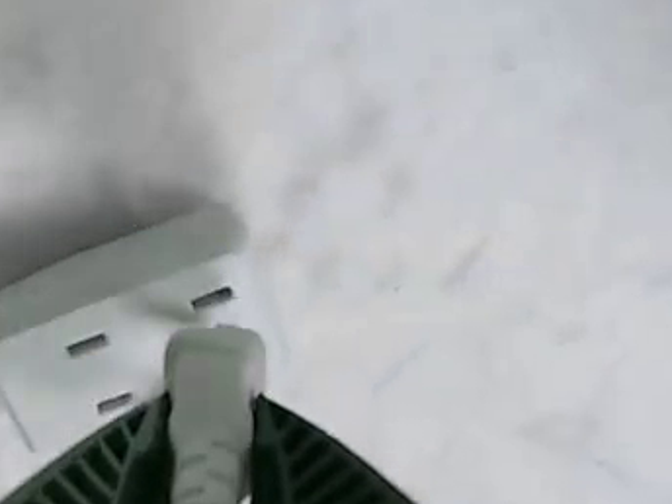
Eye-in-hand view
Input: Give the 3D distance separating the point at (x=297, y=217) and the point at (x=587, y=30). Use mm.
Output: 68
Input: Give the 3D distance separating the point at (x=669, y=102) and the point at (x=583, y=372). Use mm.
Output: 61
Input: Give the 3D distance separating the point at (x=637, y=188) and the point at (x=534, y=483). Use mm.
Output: 71
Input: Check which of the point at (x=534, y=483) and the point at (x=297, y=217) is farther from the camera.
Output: point at (x=534, y=483)
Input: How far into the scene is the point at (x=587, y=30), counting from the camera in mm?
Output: 183
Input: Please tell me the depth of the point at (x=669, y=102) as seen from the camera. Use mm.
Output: 193
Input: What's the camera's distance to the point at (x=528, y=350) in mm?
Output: 200
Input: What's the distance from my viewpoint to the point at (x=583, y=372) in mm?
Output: 206
